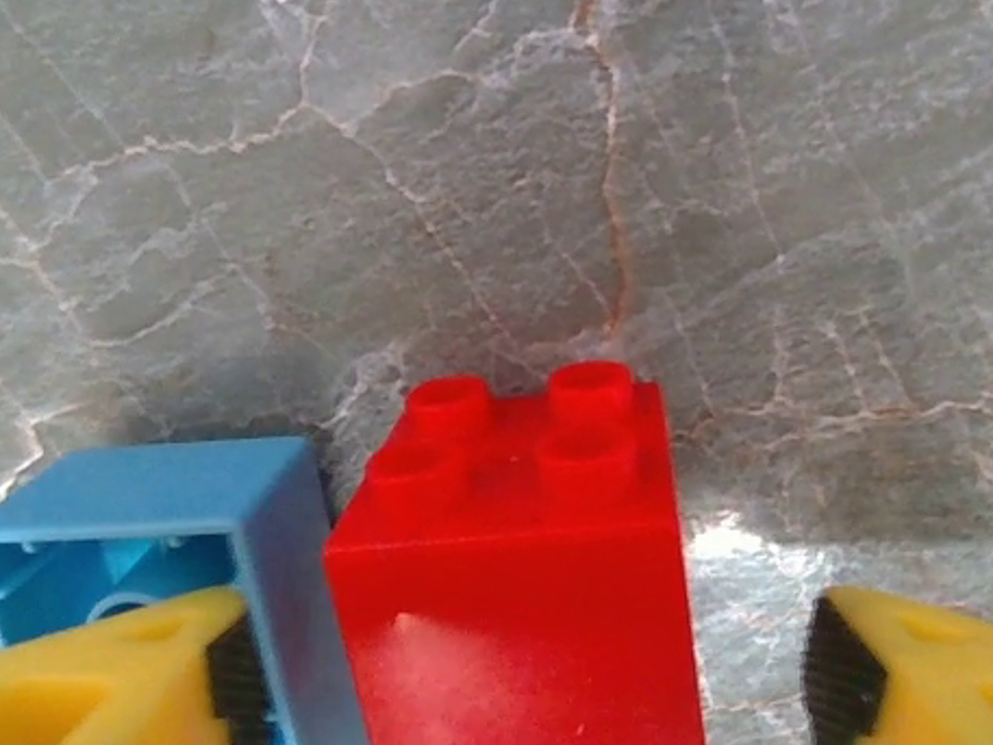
which direction should the robot hand go, and how much, to face the blue brick at (x=164, y=520) straight on
Roughly is fine.
Answer:
39 millimetres left, 15 millimetres up
Lateral offset, tool tip to the red brick at (x=520, y=552)? Roughly is fine.
Answer:
2 millimetres left
Estimate the camera's range to the blue brick at (x=164, y=520). Roughly is fine.
Answer:
87 millimetres
How far from the camera would you say the red brick at (x=520, y=552) is? Roughly is fine.
Answer:
71 millimetres
In the gripper's own frame, where vertically is the red brick at (x=520, y=552) compared with the gripper's line of pointing? Roughly is fine.
Answer:
23 millimetres up
